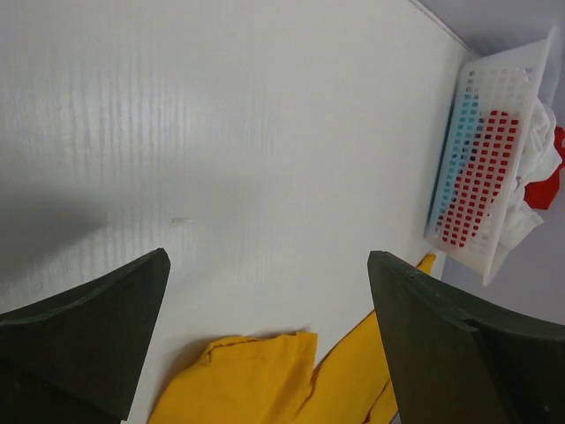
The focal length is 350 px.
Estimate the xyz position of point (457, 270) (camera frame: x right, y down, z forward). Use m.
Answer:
(0.386, 0.122, 0.767)

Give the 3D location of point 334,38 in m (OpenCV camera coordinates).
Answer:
(0.036, -0.131, 0.252)

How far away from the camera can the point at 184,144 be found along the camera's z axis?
0.178 m

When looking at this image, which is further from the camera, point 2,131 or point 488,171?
point 488,171

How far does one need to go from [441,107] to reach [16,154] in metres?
0.494

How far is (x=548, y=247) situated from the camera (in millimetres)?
663

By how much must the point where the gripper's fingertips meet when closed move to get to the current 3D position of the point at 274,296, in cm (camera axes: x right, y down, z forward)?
(-0.1, 4.5, 12.5)

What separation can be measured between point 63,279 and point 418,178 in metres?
0.439

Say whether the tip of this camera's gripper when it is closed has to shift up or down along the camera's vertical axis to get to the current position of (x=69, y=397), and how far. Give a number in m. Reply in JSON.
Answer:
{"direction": "down", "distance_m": 0.023}

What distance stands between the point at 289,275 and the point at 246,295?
0.158 ft

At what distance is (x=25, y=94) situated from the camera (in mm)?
122

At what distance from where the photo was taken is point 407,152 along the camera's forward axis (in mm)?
420

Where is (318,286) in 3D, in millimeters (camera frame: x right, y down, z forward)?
(31, 66, 326)

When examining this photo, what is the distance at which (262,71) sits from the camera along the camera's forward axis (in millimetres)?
207

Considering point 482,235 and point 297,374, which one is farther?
point 482,235

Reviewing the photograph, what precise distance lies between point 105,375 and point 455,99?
1.871 feet

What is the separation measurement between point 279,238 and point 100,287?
0.553ft

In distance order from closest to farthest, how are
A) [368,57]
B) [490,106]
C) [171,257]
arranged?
1. [171,257]
2. [368,57]
3. [490,106]

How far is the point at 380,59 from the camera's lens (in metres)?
0.315

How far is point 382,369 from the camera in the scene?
0.558m

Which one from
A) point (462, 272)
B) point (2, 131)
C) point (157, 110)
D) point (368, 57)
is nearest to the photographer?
point (2, 131)

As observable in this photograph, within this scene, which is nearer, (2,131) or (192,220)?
(2,131)

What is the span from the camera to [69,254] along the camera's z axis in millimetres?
147

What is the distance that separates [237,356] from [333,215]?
14.5cm

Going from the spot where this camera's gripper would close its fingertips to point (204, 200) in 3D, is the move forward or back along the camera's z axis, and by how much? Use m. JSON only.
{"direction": "forward", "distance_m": 0.047}

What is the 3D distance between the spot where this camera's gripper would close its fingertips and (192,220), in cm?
6.5

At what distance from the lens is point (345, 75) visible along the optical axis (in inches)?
10.87
